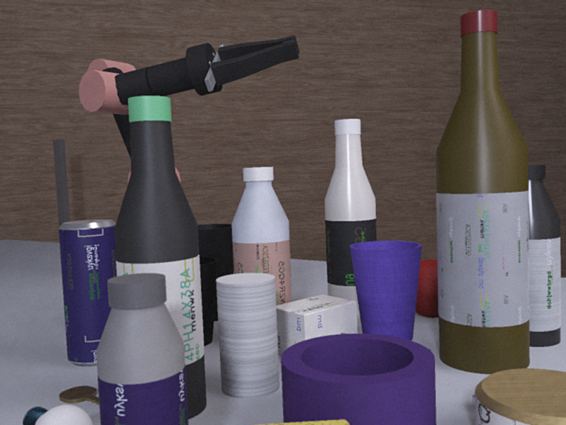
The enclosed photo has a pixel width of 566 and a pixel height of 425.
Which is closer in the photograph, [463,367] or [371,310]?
[463,367]

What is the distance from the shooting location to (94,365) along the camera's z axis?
1.733 feet

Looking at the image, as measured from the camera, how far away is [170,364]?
0.954 ft

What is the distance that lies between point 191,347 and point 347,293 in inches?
11.10

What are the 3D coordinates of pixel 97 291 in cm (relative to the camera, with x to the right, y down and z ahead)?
(-17.2, 7.3, 52.3)

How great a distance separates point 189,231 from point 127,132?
603 millimetres

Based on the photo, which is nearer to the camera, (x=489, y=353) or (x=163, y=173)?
(x=163, y=173)

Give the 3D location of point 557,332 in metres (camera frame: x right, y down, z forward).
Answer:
(0.262, 0.114, 0.539)

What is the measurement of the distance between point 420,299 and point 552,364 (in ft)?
0.539

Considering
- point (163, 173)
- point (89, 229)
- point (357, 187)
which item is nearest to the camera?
point (163, 173)

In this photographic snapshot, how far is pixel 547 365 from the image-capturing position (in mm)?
484

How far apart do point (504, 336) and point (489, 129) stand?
0.170m

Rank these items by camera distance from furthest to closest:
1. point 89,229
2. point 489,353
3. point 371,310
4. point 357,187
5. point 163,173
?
1. point 357,187
2. point 371,310
3. point 89,229
4. point 489,353
5. point 163,173

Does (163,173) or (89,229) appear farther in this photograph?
(89,229)

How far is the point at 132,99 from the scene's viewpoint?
1.310ft

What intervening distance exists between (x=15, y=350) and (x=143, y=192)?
306 millimetres

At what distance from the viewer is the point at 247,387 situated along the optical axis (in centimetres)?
43.8

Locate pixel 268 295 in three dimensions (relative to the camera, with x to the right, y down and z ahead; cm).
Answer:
(-1.1, 6.4, 44.2)

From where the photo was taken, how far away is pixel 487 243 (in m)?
0.461

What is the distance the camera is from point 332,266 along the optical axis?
66.1cm

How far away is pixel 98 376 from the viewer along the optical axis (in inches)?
11.53

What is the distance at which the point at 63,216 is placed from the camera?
272.4 cm

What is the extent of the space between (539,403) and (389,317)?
0.753ft
